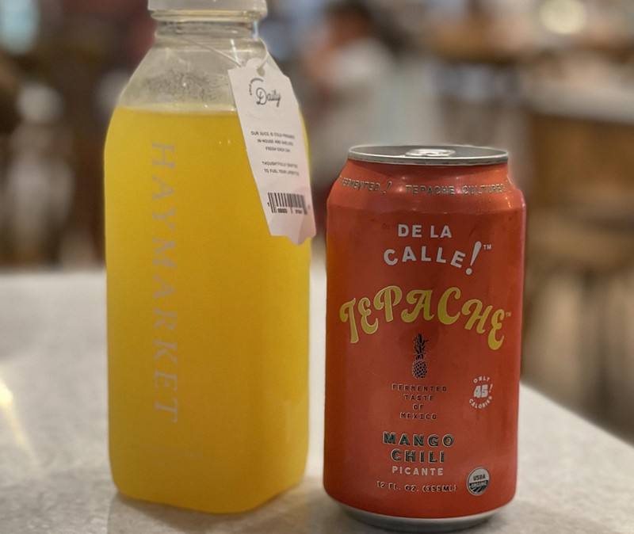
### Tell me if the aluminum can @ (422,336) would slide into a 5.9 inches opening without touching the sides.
Yes

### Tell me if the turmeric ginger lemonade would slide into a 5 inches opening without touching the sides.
Yes

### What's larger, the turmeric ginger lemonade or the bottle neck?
The turmeric ginger lemonade.

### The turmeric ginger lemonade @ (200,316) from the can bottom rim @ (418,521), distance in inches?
4.0 inches

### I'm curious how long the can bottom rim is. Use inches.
Estimated 2.1 inches.

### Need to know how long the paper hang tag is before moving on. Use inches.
It measures roughly 2.6 inches.

